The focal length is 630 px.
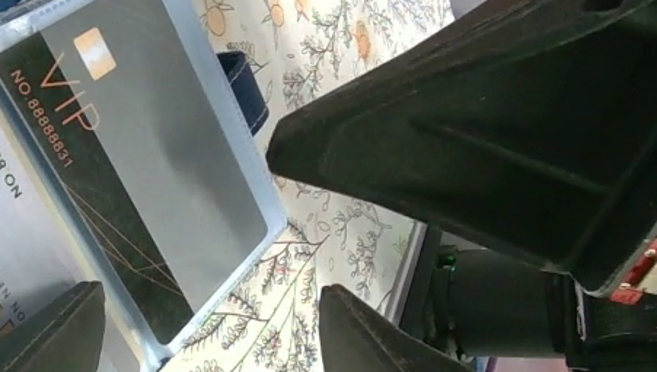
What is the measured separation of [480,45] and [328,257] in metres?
0.147

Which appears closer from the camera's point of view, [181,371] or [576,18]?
[576,18]

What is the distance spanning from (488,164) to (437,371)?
0.265ft

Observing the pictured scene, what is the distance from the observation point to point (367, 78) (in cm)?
16.1

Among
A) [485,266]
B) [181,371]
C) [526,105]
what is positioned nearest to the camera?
[526,105]

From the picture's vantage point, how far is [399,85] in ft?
0.501

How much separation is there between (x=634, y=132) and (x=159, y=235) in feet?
0.381

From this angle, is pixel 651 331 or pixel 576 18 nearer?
pixel 576 18

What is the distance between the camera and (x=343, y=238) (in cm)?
29.5

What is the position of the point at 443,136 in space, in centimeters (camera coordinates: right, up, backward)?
(2.7, 1.2, -15.8)

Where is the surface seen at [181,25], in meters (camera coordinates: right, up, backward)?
(-0.042, 0.045, -0.173)

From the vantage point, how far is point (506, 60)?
0.148m

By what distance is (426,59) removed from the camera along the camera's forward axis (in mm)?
155

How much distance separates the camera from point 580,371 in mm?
334

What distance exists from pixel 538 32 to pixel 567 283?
233 millimetres

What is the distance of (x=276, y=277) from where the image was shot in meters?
0.237

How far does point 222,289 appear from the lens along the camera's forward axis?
182 mm

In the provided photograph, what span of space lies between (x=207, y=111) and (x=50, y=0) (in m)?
0.055

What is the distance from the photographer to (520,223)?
0.557 feet

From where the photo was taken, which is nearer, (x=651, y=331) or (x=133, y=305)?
(x=133, y=305)

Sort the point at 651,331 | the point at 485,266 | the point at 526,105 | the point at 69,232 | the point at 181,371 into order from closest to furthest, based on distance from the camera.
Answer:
the point at 69,232 → the point at 526,105 → the point at 181,371 → the point at 651,331 → the point at 485,266

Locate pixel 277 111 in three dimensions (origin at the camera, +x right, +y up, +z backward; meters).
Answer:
(-0.022, 0.030, -0.256)

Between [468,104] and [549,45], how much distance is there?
0.83 inches
